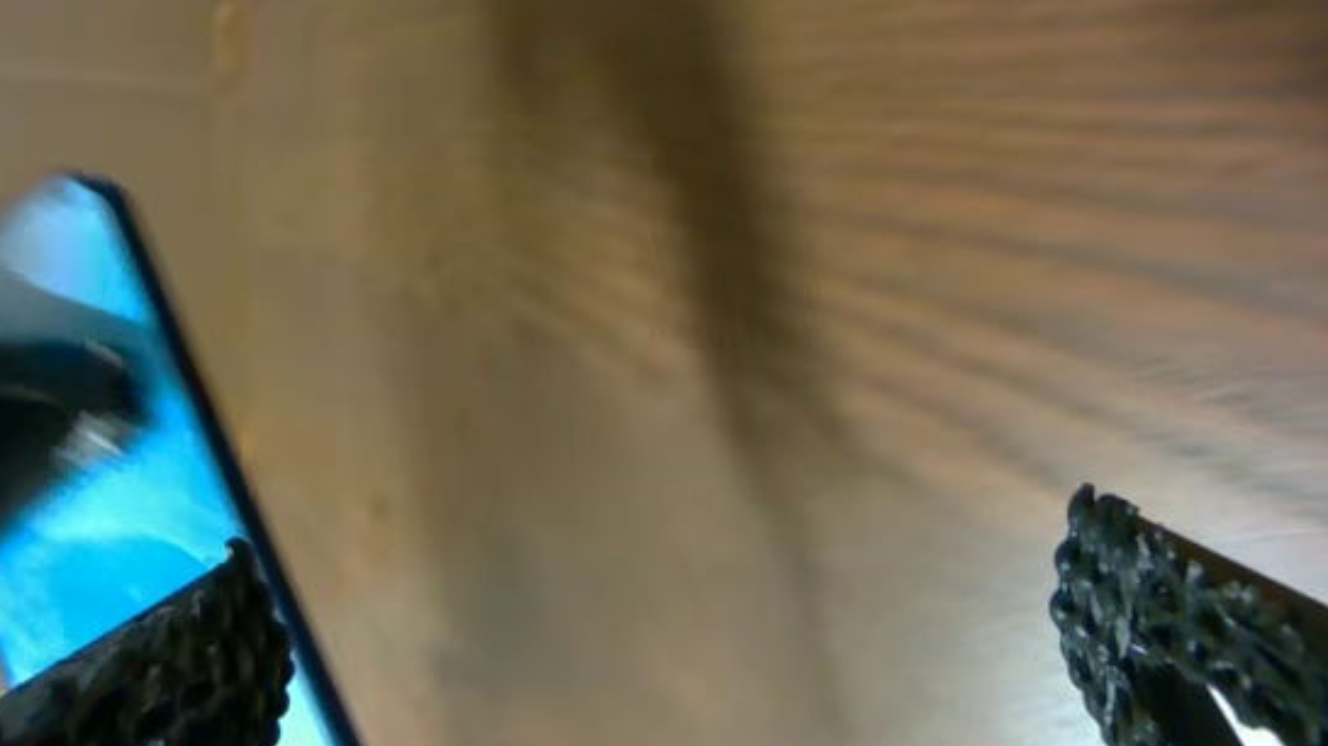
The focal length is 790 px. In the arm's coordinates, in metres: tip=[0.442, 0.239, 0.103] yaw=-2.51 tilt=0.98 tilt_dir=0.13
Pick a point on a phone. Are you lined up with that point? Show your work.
Phone: at (125, 530)
Spot straight below the gripper: (1068, 483)
Gap right in the picture: about -0.124 m
Gap up in the picture: about -0.013 m
Picture right, in the arm's axes = (cos(yaw), sin(yaw)) = (cos(-2.51), sin(-2.51)) = (-0.807, -0.590)
Picture up, in the arm's axes = (-sin(yaw), cos(yaw)) = (0.590, -0.807)
Move = gap right * picture right + gap up * picture up = -0.124 * (-0.807, -0.590) + (-0.013) * (0.590, -0.807) = (0.092, 0.084) m
New position = tip + move = (0.442, 0.239) + (0.092, 0.084) = (0.534, 0.323) m
Length of the move = sqrt(0.092^2 + 0.084^2) = 0.125 m
Lined up (within 0.02 m)? 0.125 >= 0.02, so no
